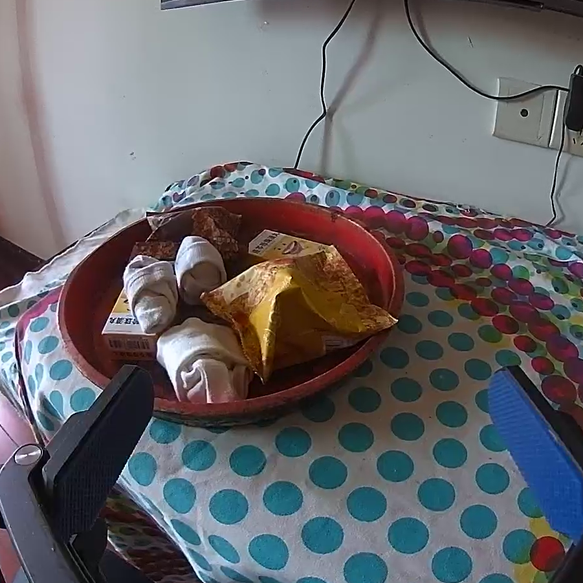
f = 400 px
Of the yellow snack bag at (297,307) and the wall socket at (549,119), the one nearer the lens is the yellow snack bag.
Of the polka-dot tablecloth at (355,494) and the red round tray at (381,261), the one in front from the camera's view is the polka-dot tablecloth.
The estimated width of the yellow snack bag at (297,307) is 111 millimeters.
From the viewpoint of this photo, the small orange medicine box at (125,332) is 288 millimeters away.
A string stretched from the polka-dot tablecloth at (355,494) to the red round tray at (381,261) would measure 233 millimeters.
